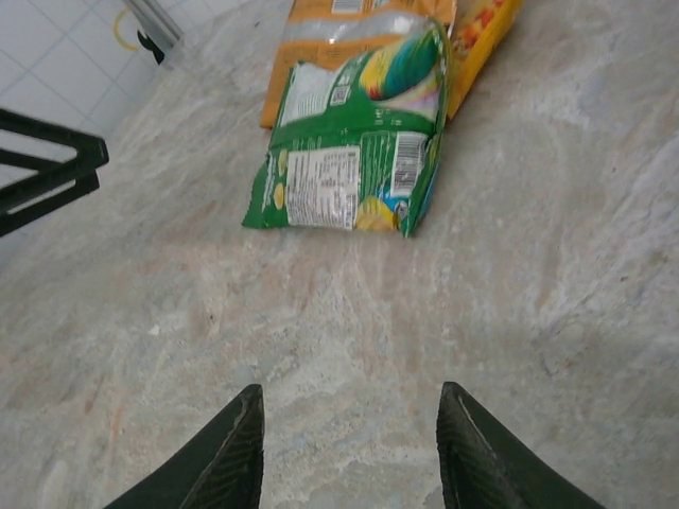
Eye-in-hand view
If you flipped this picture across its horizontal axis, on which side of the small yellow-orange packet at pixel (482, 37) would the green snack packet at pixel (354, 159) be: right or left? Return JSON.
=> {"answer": "left"}
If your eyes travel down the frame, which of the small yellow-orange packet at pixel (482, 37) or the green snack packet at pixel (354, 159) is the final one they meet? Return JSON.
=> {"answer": "the green snack packet"}
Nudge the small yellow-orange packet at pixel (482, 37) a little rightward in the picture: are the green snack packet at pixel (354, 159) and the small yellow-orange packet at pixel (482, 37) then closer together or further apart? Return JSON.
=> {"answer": "further apart"}
